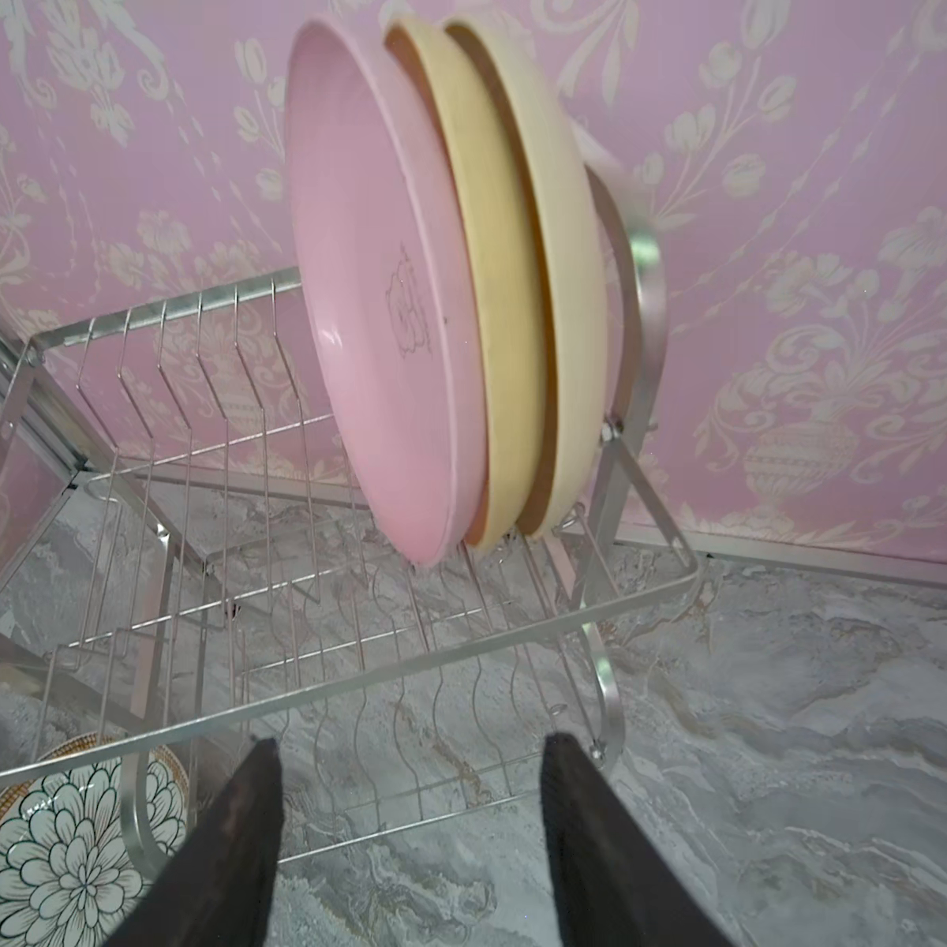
What is the current distance between the fingertips and the pink plate at <382, 251> (inches)?
Answer: 8.0 in
What is the current distance between the fingertips and the yellow plate at <477, 136> (inches)?
Answer: 5.6 in
